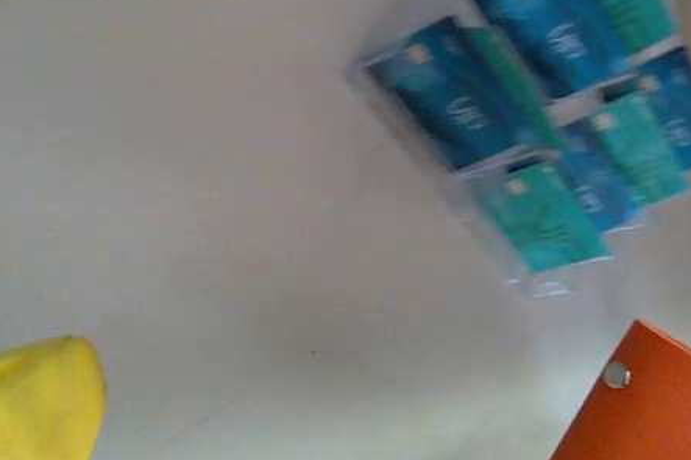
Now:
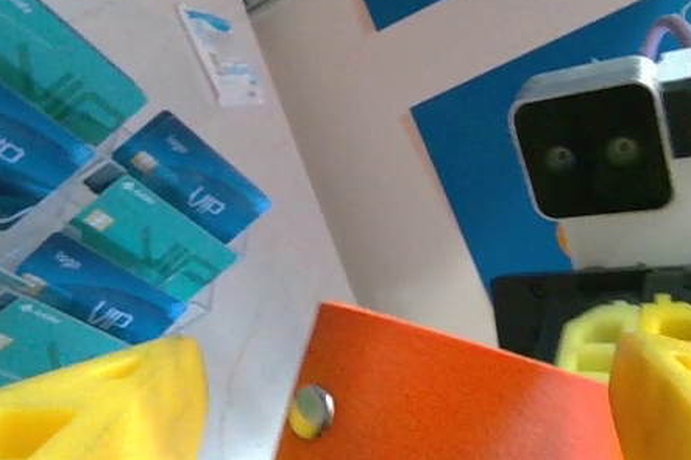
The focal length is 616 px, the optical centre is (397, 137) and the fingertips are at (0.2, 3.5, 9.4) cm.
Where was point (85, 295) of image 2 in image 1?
[580, 176]
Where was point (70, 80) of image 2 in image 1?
[627, 3]
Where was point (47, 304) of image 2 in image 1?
[558, 173]
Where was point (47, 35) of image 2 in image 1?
out of view
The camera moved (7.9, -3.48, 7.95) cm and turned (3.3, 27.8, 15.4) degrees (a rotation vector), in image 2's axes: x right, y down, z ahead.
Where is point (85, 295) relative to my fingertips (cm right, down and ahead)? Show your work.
In image 1: (580, 176)
Lens distortion: small
With the camera's turn undone = (580, 176) rotated by (-3.3, -27.8, -15.4) degrees = (287, 202)
Disparity in x = 287 - 85 = 202 px
Pixels from centre = 287 - 397 = -110 px
Depth = (focal length · move right - pixels from centre · move ahead) / disparity = (616 · 7.9 - (-110) · 7.95) / 202 = (4866.4 - (-874.5)) / 202 = 5740.9 / 202 = 28.4 cm
Right of the camera ≈ -14.6 cm
Down from the camera ≈ 7.4 cm
From the fingertips = (right, down, depth) - fingertips = (-14.6, 7.4, 28.4) - (0.2, 3.5, 9.4) = (-14.8, 3.9, 19.0) cm
Would the fingertips close on that exact spot? no
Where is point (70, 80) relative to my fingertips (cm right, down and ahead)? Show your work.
In image 1: (627, 3)
Lens distortion: small
With the camera's turn undone = (627, 3) rotated by (-3.3, -27.8, -15.4) degrees = (284, 31)
Disparity in x = 284 - 70 = 214 px
Pixels from centre = 284 - 397 = -113 px
Depth = (focal length · move right - pixels from centre · move ahead) / disparity = (616 · 7.9 - (-113) · 7.95) / 214 = (4866.4 - (-898.35)) / 214 = 5764.75 / 214 = 26.9 cm
Right of the camera = (x - centre x) · depth / focal length = (70 - 397) · 26.9 / 616 = -14.3 cm
Down from the camera = (y - centre y) · depth / focal length = (80 - 137) · 26.9 / 616 = -2.5 cm
From the fingertips = (right, down, depth) - fingertips = (-14.3, -2.5, 26.9) - (0.2, 3.5, 9.4) = (-14.5, -6.0, 17.5) cm
Would the fingertips close on that exact spot? no
